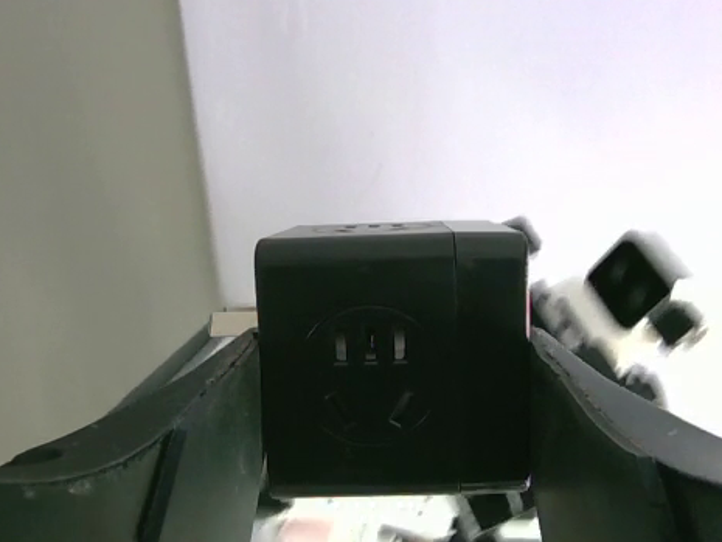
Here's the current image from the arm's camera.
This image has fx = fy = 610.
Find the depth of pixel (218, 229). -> 33.3 inches.
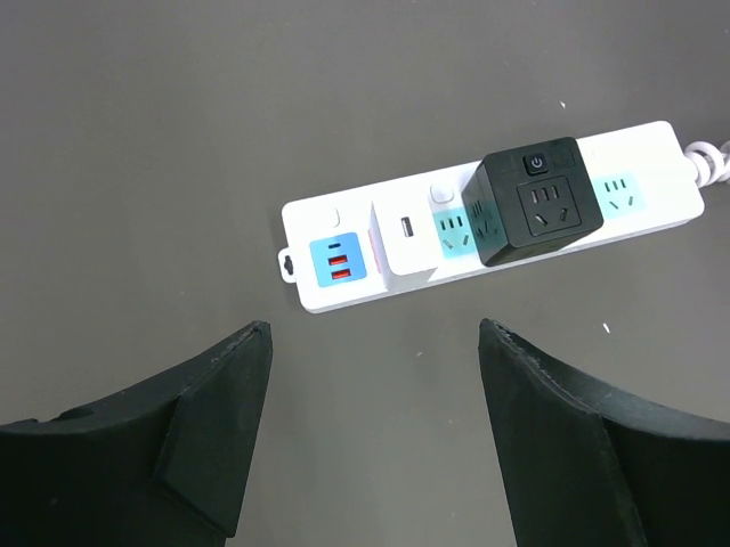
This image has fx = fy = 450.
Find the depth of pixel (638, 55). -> 15.0 inches.
